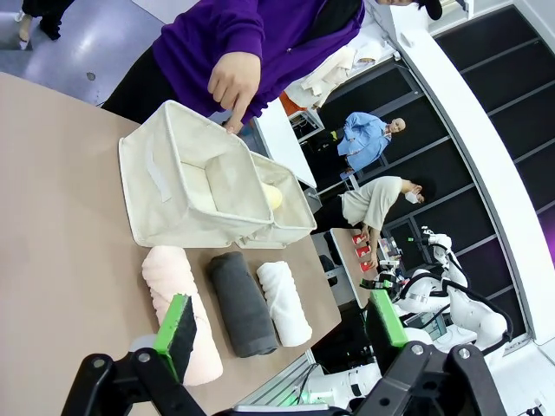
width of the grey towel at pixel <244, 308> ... 8.5 cm
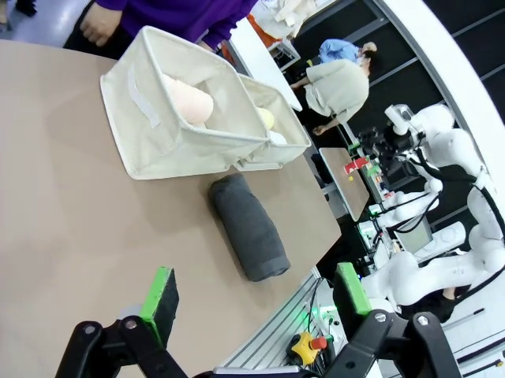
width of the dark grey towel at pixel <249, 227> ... 8.3 cm
